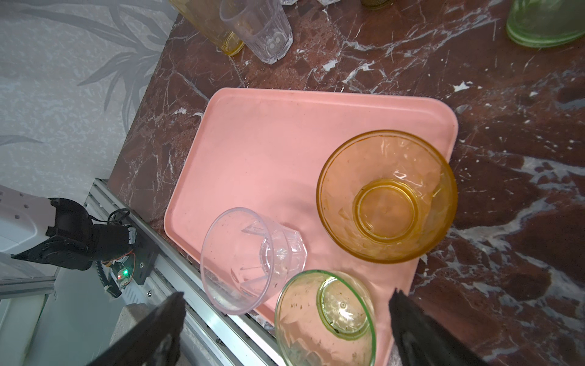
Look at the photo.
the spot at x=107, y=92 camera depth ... 23.1 in
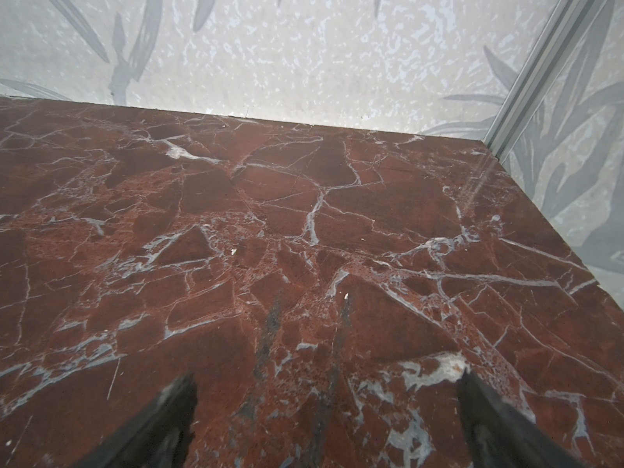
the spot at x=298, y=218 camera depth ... 10.4 in
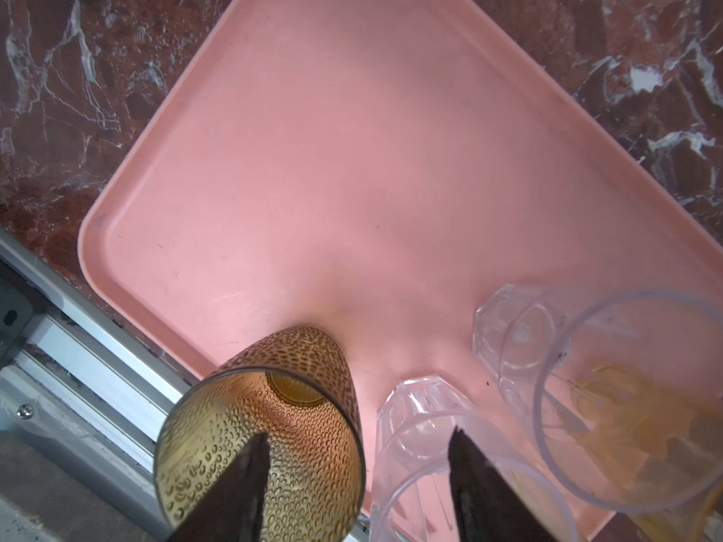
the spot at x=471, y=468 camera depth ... 3.0 in
